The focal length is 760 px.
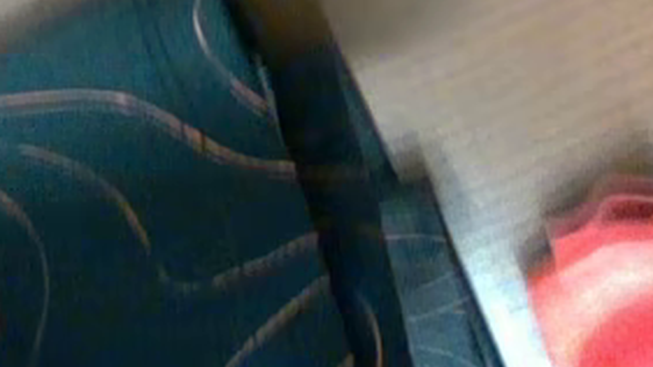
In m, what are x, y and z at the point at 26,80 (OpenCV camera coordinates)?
(-0.074, -0.025, 0.182)

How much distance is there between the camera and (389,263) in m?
0.196

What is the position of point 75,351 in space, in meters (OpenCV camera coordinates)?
(-0.067, 0.045, 0.200)

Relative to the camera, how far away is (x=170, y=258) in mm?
195

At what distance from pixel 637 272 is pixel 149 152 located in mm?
127

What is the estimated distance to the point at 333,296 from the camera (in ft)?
0.645

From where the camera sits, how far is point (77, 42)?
0.180 meters

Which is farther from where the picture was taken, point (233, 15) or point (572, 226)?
point (572, 226)

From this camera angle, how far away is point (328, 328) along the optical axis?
198 millimetres

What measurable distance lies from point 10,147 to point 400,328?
0.363 ft

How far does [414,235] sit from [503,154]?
0.031 metres

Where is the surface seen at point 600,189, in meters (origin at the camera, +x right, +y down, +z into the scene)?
(0.072, 0.001, 0.200)

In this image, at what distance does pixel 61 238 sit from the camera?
0.636 ft

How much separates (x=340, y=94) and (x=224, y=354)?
7.5 cm

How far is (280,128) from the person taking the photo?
188mm

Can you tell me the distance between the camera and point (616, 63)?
19.0 centimetres

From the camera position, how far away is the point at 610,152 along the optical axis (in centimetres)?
19.7

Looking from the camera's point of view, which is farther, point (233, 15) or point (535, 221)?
point (535, 221)

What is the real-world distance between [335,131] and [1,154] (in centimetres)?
8.5

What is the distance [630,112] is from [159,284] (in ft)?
0.423
